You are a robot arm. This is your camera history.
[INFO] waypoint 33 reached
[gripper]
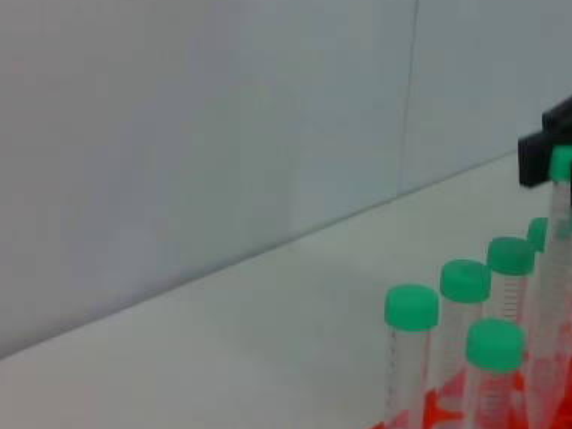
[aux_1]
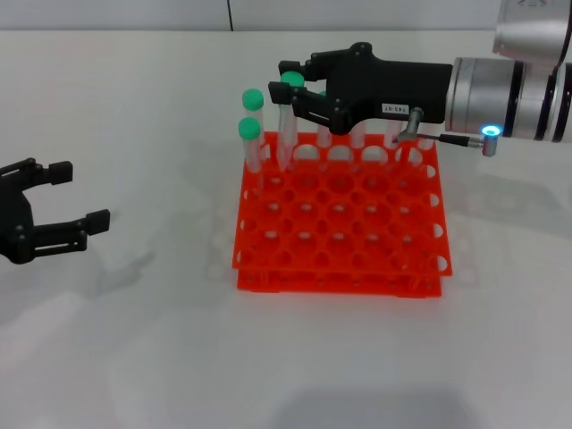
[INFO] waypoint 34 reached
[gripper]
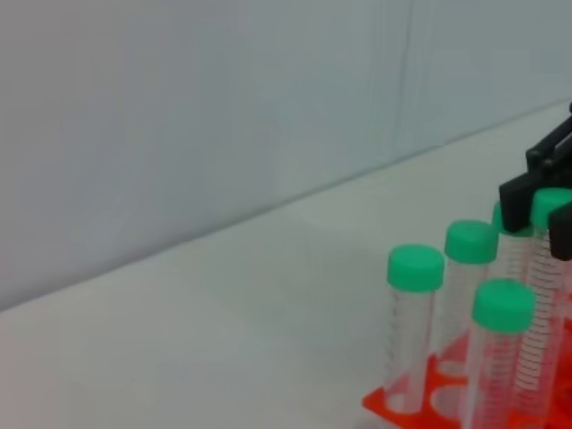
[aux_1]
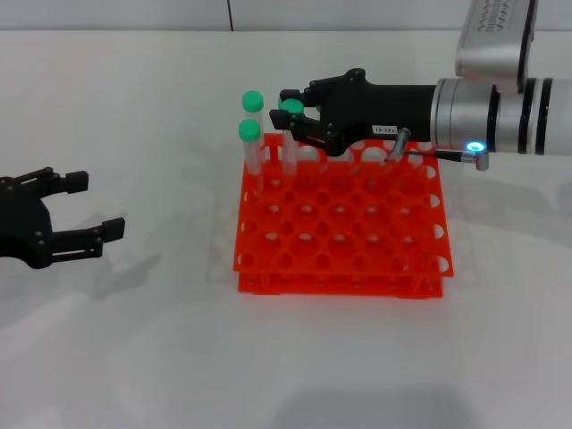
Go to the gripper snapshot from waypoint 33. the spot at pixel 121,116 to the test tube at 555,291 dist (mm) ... 285
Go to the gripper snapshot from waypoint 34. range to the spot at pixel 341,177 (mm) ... 705
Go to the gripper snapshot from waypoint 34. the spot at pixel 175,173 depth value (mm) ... 578
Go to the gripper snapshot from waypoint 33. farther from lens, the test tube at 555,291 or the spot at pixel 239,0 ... spot at pixel 239,0
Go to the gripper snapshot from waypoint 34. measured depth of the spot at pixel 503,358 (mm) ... 316
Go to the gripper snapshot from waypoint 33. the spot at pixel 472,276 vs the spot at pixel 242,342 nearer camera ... spot at pixel 472,276
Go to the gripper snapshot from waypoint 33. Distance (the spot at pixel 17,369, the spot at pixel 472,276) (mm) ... 266
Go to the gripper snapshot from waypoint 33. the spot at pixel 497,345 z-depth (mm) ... 319
